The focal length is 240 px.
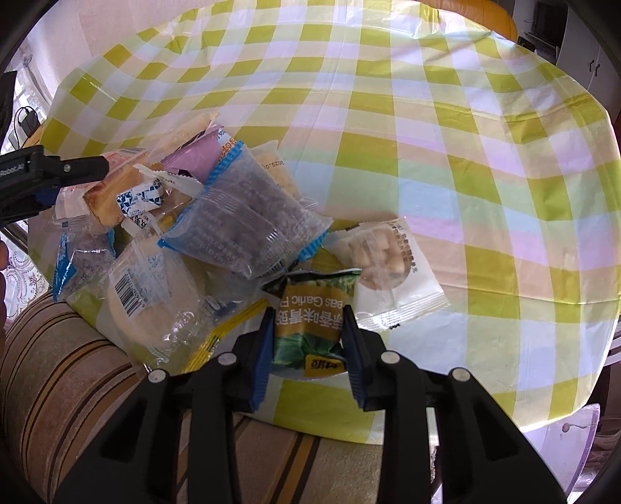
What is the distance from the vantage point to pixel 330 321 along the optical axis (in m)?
0.110

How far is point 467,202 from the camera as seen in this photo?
0.576ft

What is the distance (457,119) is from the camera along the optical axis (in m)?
0.225

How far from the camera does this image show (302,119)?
234mm

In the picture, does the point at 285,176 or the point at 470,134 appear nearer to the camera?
the point at 285,176

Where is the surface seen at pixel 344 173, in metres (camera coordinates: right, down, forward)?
(0.030, -0.069, 0.192)

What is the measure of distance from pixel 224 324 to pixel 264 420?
0.063 metres

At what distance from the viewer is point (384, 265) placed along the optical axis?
0.132 metres

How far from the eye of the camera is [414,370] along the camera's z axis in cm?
6.7

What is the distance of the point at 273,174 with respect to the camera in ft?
0.553

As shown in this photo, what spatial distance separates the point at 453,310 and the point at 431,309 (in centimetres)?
2.5

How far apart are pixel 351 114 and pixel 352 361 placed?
0.832 ft

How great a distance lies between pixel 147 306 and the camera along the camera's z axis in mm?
105

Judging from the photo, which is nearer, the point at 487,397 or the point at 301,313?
the point at 487,397

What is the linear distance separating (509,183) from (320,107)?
23.4 centimetres

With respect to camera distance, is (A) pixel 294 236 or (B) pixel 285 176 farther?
(B) pixel 285 176

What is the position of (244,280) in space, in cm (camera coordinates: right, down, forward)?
(-3.5, 1.3, 12.4)

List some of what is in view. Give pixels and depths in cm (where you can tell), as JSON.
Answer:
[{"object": "striped cushion", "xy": [78, 388]}, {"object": "green garlic-pea packet", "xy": [311, 322], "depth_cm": 10.8}, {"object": "blue-edged clear packet", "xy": [248, 221]}, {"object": "white packet", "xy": [388, 271], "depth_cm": 13.1}]
